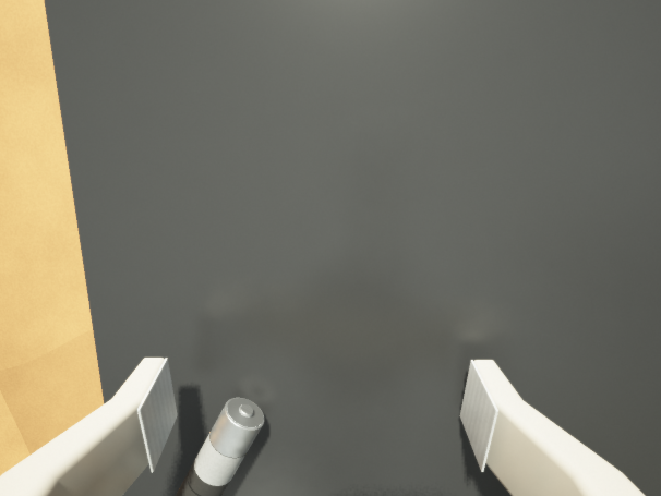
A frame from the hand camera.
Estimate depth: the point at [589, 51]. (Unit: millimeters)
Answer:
About 112mm
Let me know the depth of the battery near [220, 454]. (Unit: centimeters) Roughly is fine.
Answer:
About 13cm
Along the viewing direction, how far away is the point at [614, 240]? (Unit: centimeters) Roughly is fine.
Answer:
About 12cm
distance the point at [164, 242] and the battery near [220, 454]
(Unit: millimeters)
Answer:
About 71mm
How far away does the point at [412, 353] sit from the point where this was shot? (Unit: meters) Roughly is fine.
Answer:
About 0.13m
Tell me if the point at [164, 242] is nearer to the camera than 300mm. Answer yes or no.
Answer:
Yes
